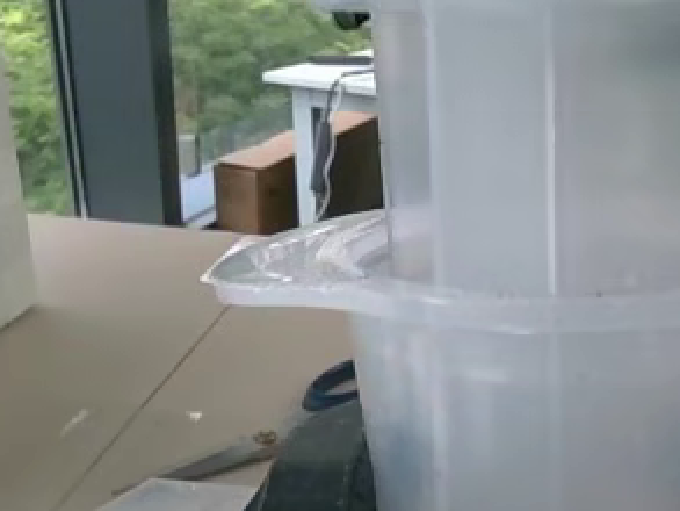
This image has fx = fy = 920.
I want the depth gap: how far behind the point at (609, 124) is the point at (223, 468)?
(A) 110 millimeters (B) 316 millimeters (C) 537 millimeters (D) 186 millimeters
=> B
Between the point at (163, 428) and the point at (660, 337), what's the distance?
(A) 367 millimeters (B) 213 millimeters
=> A
What is the direct line distance between the point at (539, 361) and the point at (479, 80)?
=> 21 millimeters
Estimate the distance from the camera to the point at (479, 80).
(A) 67 millimeters (B) 33 millimeters (C) 136 millimeters (D) 16 millimeters
=> A
the point at (511, 186) further from lens than the point at (163, 428)
(A) No (B) Yes
=> A
Find the distance between the point at (660, 337) and the camera.
(A) 65 millimeters (B) 103 millimeters
=> A
Can you tell how far the point at (539, 361) is from the camera?
(A) 66 millimeters (B) 42 millimeters
=> A
